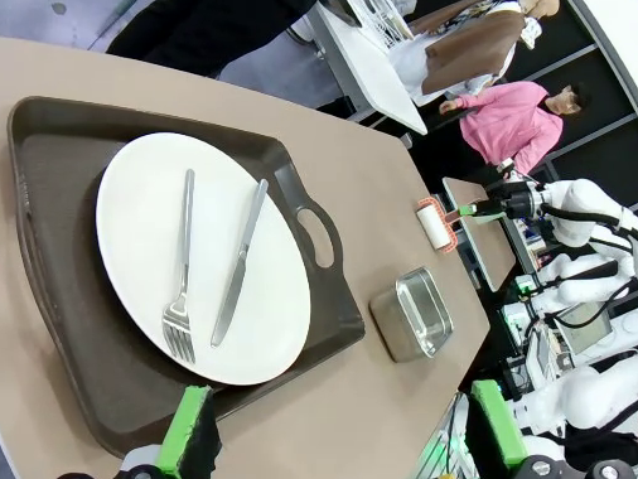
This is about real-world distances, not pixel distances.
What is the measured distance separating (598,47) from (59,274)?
4784mm

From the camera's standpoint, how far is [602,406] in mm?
855

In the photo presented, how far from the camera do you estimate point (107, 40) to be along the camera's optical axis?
1672 mm

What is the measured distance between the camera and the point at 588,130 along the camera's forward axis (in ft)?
12.776

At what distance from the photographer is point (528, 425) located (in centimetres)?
96.7

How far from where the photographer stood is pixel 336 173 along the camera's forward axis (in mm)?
779

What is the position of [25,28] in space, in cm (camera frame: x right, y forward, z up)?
(-108.6, 132.9, 79.8)

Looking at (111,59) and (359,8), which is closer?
(111,59)

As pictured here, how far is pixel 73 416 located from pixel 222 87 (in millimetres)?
472

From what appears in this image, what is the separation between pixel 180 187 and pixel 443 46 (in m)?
1.811

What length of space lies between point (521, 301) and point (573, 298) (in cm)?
32.6

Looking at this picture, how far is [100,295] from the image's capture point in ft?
1.064

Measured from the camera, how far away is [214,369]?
0.359 m

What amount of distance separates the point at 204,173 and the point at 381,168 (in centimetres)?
59.4

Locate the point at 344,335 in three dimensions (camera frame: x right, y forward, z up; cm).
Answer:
(3.1, 55.0, -11.7)

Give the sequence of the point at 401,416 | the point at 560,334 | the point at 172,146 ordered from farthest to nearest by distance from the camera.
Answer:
the point at 560,334 > the point at 401,416 > the point at 172,146

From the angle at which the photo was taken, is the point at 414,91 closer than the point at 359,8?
No

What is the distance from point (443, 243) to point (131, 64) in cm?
80.7

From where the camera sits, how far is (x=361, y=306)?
64.6cm

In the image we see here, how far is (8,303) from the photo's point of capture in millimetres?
259

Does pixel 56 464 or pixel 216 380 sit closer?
pixel 56 464

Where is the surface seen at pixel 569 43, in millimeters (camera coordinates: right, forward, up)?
(2434, 3771, 1978)

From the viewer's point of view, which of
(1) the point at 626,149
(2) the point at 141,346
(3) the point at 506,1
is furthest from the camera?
(1) the point at 626,149
